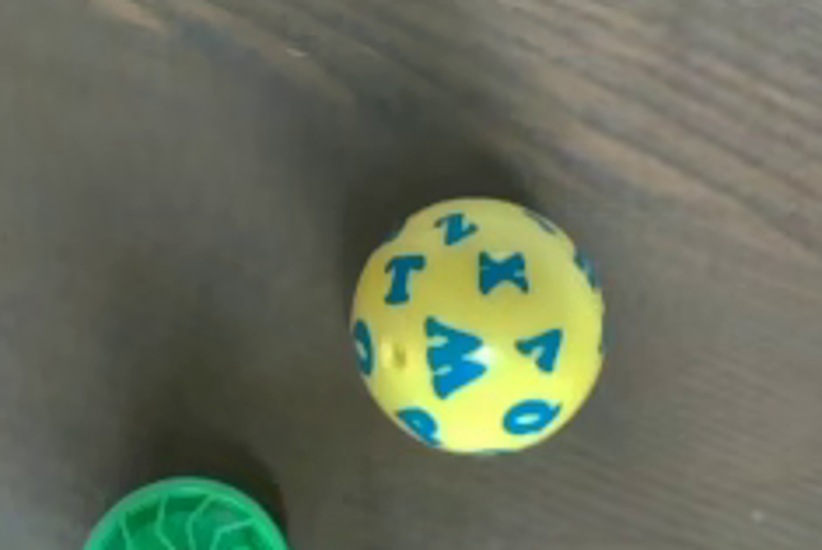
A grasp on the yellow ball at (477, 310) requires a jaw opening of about 6.0 cm.
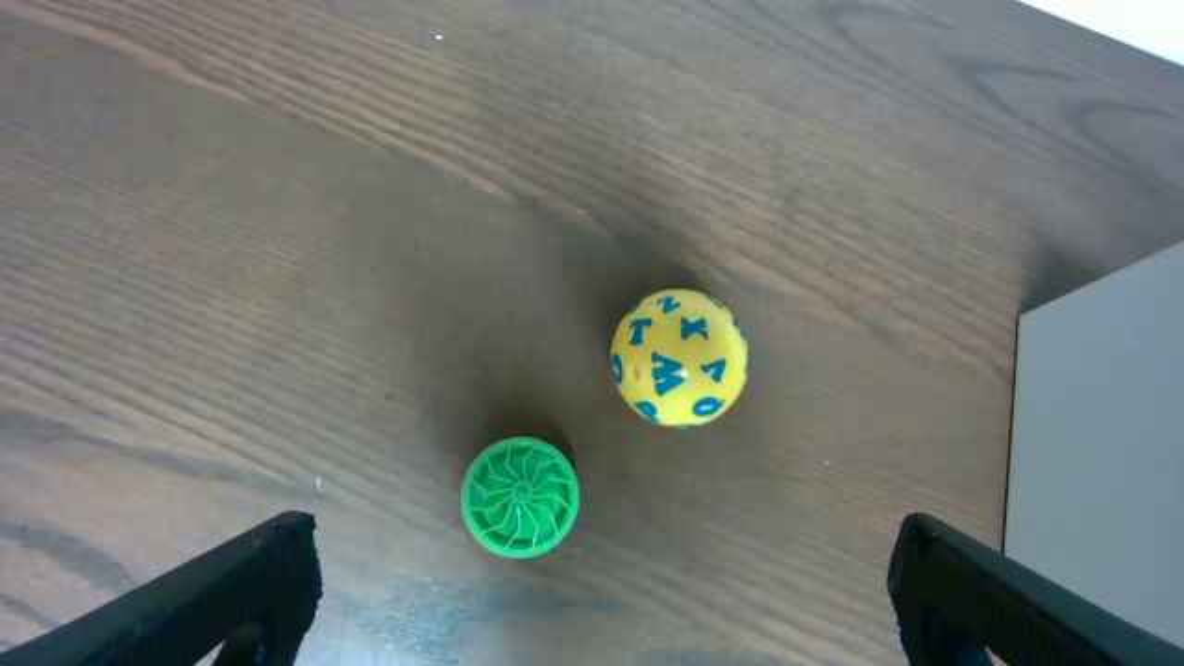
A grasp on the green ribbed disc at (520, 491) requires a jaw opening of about 5.1 cm.
